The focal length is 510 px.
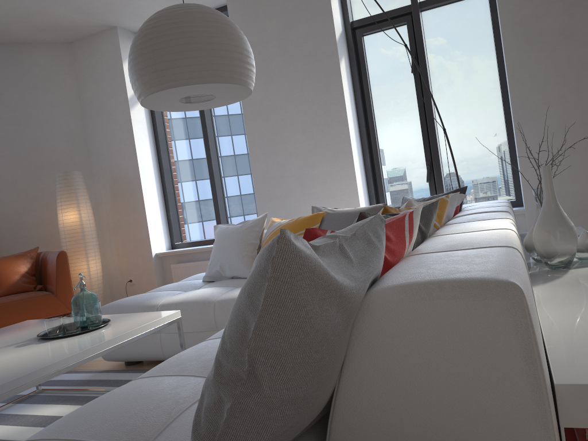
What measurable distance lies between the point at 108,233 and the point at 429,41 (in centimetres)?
381

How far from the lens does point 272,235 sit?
353 centimetres

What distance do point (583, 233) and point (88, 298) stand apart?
2.22 m

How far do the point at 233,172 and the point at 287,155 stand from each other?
96cm

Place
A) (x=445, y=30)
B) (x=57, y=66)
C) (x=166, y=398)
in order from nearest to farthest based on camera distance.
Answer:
(x=166, y=398) < (x=445, y=30) < (x=57, y=66)

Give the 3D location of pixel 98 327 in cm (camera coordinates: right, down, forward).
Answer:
(-91, 50, 237)

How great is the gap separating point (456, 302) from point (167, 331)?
2540 millimetres

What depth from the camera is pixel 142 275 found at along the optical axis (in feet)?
17.8

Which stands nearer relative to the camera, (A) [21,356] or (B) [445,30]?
(A) [21,356]

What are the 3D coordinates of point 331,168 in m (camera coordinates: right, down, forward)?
(0.33, -0.46, 4.53)

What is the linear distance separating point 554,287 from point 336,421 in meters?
1.06

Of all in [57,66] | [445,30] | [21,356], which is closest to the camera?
[21,356]

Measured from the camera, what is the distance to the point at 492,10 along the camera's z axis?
4236mm

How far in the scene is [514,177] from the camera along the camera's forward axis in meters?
4.28

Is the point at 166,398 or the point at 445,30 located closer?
the point at 166,398

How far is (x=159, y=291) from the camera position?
3.60 meters

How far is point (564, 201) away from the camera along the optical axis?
385cm

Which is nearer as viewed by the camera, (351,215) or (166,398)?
(166,398)

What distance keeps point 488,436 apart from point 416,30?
4245 mm

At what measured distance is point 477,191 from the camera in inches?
178

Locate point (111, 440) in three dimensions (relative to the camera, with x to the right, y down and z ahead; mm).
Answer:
(-413, 499, 1153)

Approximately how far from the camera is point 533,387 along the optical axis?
0.80 metres

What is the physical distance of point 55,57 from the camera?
5485mm
